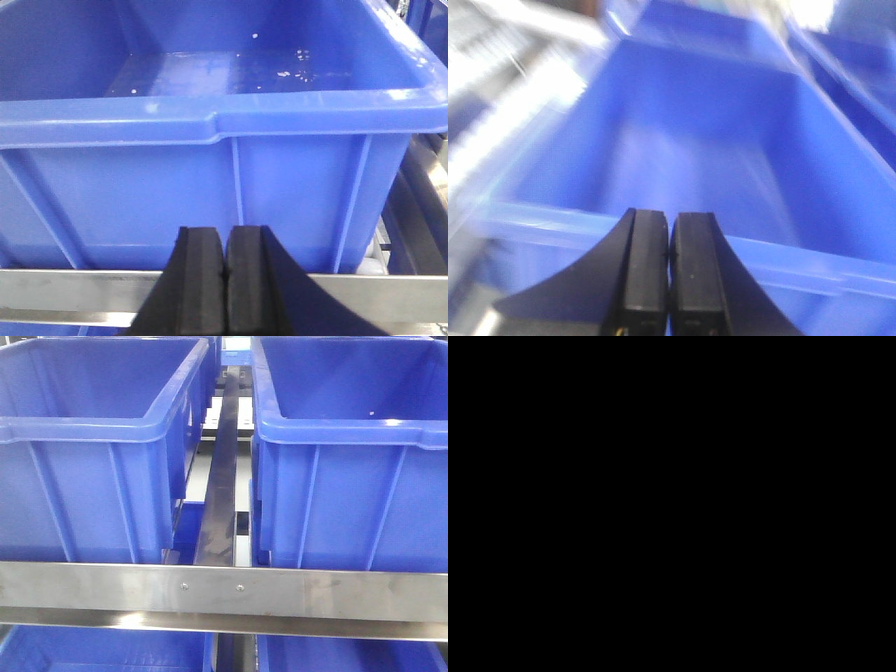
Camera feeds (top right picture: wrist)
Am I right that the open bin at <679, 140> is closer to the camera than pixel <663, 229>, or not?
Nope
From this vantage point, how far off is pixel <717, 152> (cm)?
67.7 cm or so.
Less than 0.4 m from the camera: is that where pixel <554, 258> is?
Yep
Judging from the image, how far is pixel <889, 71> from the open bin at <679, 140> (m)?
Around 0.603 m.
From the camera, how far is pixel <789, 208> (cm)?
Approximately 55.7 cm.
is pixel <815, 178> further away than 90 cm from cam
Nope
